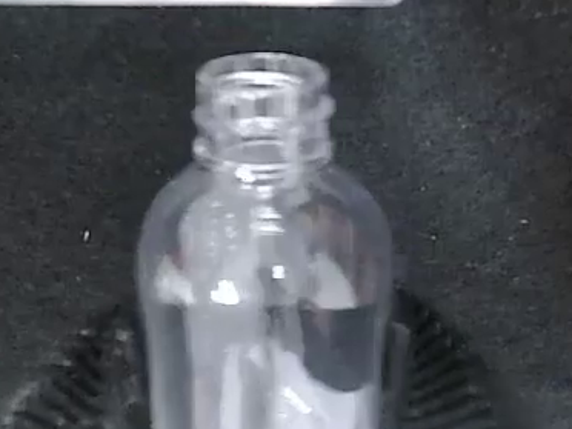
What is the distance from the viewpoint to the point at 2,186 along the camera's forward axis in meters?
0.133

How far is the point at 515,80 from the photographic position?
119mm

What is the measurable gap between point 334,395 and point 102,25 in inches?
2.85

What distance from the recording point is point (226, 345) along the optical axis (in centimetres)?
11.0

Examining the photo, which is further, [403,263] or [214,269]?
[403,263]

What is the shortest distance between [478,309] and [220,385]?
0.059m

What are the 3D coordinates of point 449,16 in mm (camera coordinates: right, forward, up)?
(26, 114, 32)

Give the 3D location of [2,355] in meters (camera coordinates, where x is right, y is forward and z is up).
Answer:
(-0.064, 0.155, -0.032)

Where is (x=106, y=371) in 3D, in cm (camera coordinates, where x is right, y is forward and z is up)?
(-2.8, 10.7, -2.4)

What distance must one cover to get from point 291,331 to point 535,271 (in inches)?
2.20

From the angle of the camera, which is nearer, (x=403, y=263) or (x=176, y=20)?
(x=176, y=20)

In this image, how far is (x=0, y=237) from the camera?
0.139 m

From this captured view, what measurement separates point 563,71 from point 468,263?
0.040m

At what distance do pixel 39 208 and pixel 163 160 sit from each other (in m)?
0.028

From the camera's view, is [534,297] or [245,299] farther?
[534,297]

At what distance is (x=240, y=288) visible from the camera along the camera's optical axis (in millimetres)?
108

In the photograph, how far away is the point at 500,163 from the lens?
0.416 ft

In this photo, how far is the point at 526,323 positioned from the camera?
14.4cm

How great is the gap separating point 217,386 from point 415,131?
0.056 m

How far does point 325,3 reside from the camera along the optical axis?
0.113m

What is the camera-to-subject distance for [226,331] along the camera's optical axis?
0.110 metres
